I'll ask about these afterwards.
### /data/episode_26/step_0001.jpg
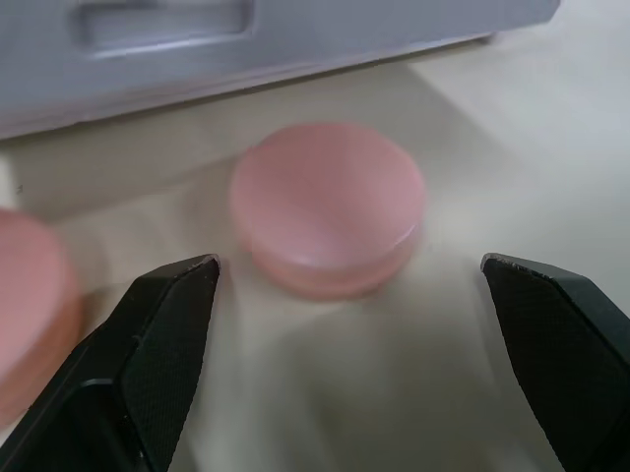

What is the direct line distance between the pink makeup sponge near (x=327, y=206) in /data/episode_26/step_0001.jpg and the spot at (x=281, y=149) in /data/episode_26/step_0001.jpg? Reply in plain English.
Taking depth into account, the pink makeup sponge near (x=327, y=206) in /data/episode_26/step_0001.jpg and the spot at (x=281, y=149) in /data/episode_26/step_0001.jpg are 20 mm apart.
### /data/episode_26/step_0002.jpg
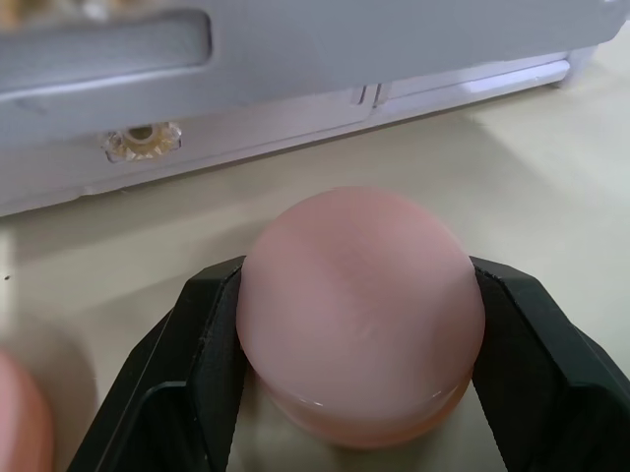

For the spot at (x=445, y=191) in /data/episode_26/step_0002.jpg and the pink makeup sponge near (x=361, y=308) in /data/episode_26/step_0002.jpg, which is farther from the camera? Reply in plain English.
Between the spot at (x=445, y=191) in /data/episode_26/step_0002.jpg and the pink makeup sponge near (x=361, y=308) in /data/episode_26/step_0002.jpg, the more distant from the lens is the spot at (x=445, y=191) in /data/episode_26/step_0002.jpg.
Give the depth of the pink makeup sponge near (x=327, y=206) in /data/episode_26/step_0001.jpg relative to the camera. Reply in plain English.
The depth at the pink makeup sponge near (x=327, y=206) in /data/episode_26/step_0001.jpg is 96 mm.
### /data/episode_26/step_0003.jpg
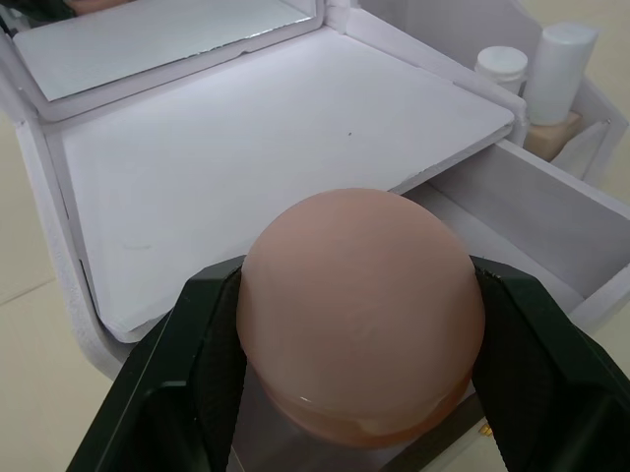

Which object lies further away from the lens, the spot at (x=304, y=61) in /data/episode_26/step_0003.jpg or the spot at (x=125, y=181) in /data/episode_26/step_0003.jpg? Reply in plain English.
Looking at the spot at (x=304, y=61) in /data/episode_26/step_0003.jpg and the spot at (x=125, y=181) in /data/episode_26/step_0003.jpg, the one further back is the spot at (x=304, y=61) in /data/episode_26/step_0003.jpg.
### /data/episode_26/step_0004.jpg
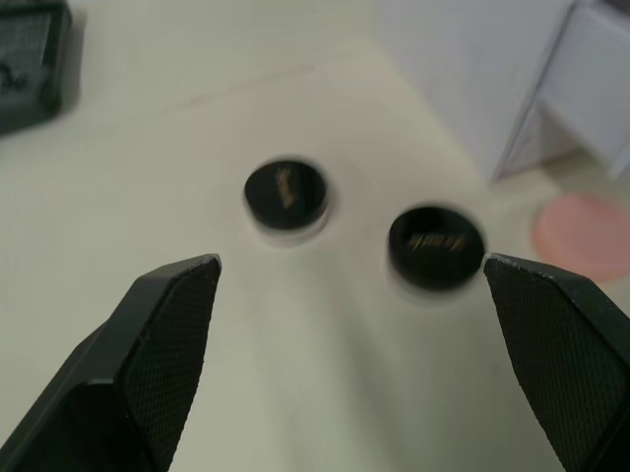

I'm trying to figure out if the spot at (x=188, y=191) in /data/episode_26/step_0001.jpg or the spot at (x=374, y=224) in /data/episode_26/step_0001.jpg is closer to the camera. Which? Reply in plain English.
Between the spot at (x=188, y=191) in /data/episode_26/step_0001.jpg and the spot at (x=374, y=224) in /data/episode_26/step_0001.jpg, the one closer to the camera is the spot at (x=374, y=224) in /data/episode_26/step_0001.jpg.
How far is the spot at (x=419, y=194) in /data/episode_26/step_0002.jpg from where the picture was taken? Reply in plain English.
From the lens, the spot at (x=419, y=194) in /data/episode_26/step_0002.jpg is about 132 mm away.
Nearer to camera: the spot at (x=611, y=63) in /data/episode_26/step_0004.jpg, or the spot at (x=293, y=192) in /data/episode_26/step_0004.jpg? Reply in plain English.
The nearer to the camera, of the spot at (x=611, y=63) in /data/episode_26/step_0004.jpg and the spot at (x=293, y=192) in /data/episode_26/step_0004.jpg, is the spot at (x=611, y=63) in /data/episode_26/step_0004.jpg.
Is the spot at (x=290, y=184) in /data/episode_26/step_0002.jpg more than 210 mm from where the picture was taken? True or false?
false
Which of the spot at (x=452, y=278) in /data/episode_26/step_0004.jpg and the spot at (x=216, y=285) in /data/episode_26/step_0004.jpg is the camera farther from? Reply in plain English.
Of the spot at (x=452, y=278) in /data/episode_26/step_0004.jpg and the spot at (x=216, y=285) in /data/episode_26/step_0004.jpg, the more remote from the camera is the spot at (x=452, y=278) in /data/episode_26/step_0004.jpg.
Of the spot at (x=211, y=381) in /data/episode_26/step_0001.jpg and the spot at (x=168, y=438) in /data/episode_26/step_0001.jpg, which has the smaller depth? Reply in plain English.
Of the spot at (x=211, y=381) in /data/episode_26/step_0001.jpg and the spot at (x=168, y=438) in /data/episode_26/step_0001.jpg, the one in front from the camera's view is the spot at (x=168, y=438) in /data/episode_26/step_0001.jpg.
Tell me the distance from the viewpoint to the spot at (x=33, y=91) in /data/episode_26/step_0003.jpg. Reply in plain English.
Seen from the camera, the spot at (x=33, y=91) in /data/episode_26/step_0003.jpg lies at a depth of 178 mm.
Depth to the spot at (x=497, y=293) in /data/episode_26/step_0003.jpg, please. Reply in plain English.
The image puts the spot at (x=497, y=293) in /data/episode_26/step_0003.jpg at a depth of 76 mm.
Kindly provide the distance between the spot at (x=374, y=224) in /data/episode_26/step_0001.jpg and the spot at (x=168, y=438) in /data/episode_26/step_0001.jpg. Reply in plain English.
As the crow flies, the spot at (x=374, y=224) in /data/episode_26/step_0001.jpg to the spot at (x=168, y=438) in /data/episode_26/step_0001.jpg is 62 mm.
